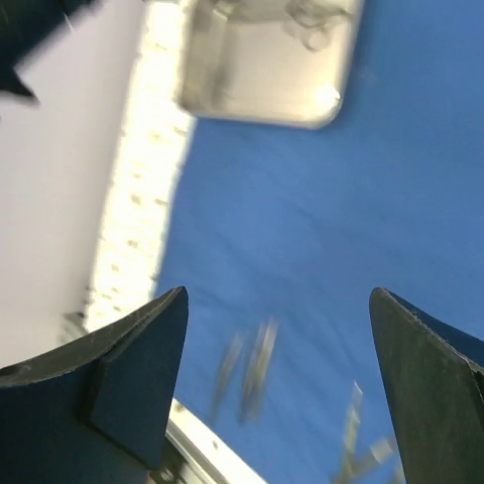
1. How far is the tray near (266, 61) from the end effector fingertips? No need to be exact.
Approx. 39 cm.
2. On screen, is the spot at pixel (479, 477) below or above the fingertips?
Below.
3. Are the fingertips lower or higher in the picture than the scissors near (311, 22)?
Lower.
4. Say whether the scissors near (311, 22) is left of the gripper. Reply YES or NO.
NO.
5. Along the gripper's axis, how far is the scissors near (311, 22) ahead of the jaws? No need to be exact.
Approx. 37 cm.
